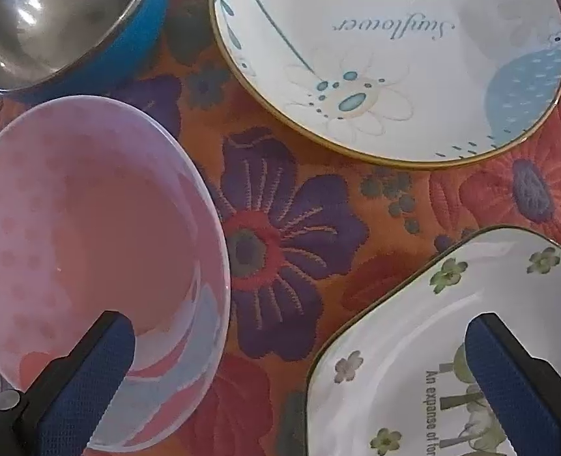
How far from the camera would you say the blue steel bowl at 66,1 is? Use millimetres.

Roughly 192 millimetres.

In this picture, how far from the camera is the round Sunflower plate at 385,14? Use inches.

Roughly 7.5 inches.

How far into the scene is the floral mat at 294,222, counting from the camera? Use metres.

Roughly 0.201 metres.

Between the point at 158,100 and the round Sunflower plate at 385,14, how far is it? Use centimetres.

Roughly 13.4 centimetres.

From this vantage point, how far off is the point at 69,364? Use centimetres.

Roughly 8.2 centimetres.

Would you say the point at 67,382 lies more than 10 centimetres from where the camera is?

No.

